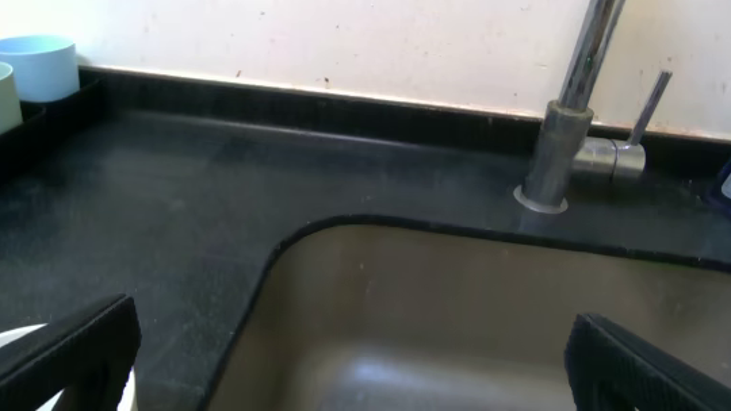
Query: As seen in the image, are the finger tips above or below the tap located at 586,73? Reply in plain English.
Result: The finger tips appear below the tap located at 586,73 in the image.
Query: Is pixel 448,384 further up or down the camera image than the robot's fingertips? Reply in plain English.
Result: In the camera image, pixel 448,384 appears further down.
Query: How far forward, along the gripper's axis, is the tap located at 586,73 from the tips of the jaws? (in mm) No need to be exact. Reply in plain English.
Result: The approach depth from the fingertips to the tap located at 586,73 is about 282 millimetres.
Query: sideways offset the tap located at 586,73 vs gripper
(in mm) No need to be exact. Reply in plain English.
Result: The side offset from the fingertips to the tap located at 586,73 works out to 182 millimetres right.
